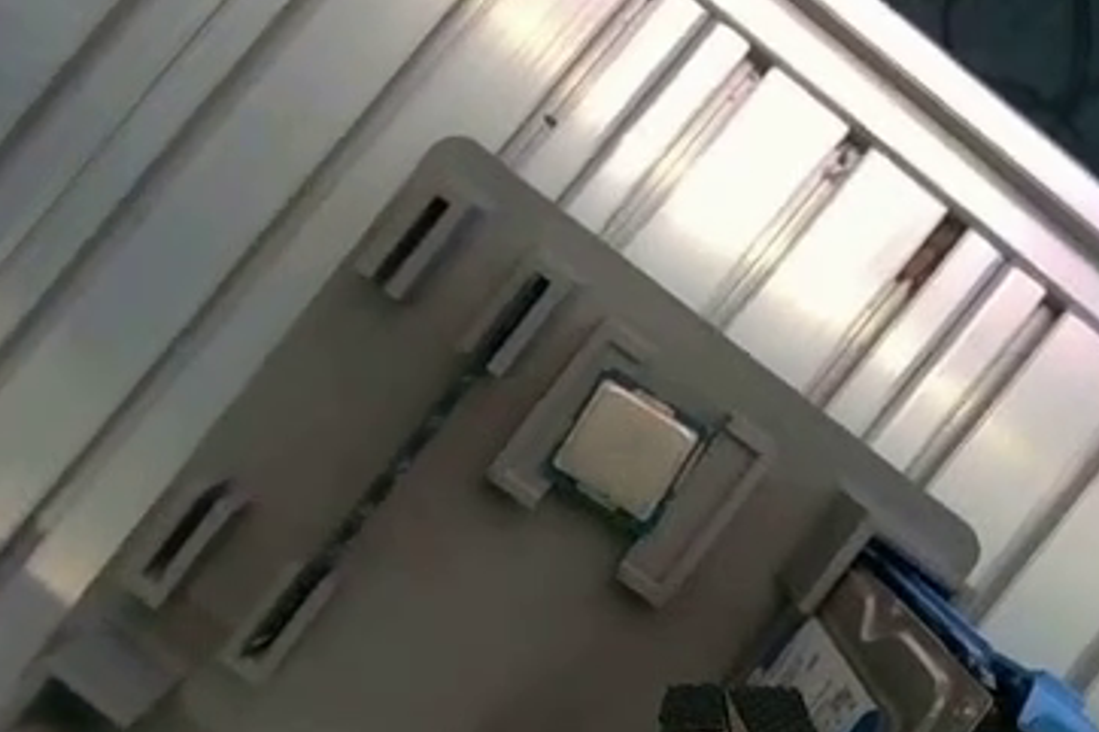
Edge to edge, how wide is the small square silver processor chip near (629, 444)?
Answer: In reality, the small square silver processor chip near (629, 444) is 3.4 cm wide.
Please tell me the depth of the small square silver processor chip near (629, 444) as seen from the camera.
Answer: The small square silver processor chip near (629, 444) has a depth from the camera of 35.0 cm.
